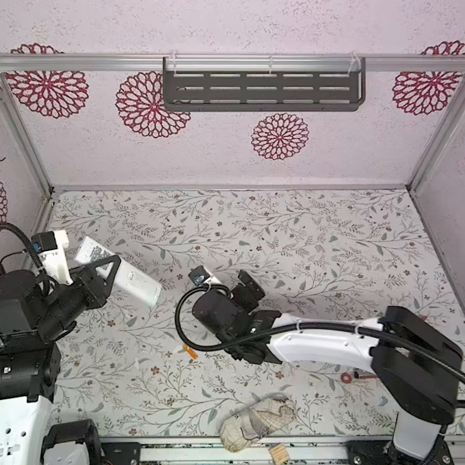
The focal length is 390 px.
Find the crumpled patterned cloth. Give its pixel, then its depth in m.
(260, 418), 0.776 m
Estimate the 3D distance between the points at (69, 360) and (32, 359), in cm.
41.2
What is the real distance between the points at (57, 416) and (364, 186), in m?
1.08
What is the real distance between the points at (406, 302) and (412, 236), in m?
0.23
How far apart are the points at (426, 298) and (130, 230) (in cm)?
81.3
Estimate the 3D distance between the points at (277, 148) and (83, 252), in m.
0.72
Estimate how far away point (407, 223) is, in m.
1.15
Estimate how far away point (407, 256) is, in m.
1.07
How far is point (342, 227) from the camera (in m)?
1.14
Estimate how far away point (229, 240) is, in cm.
111.2
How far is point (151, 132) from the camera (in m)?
1.13
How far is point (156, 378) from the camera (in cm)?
86.2
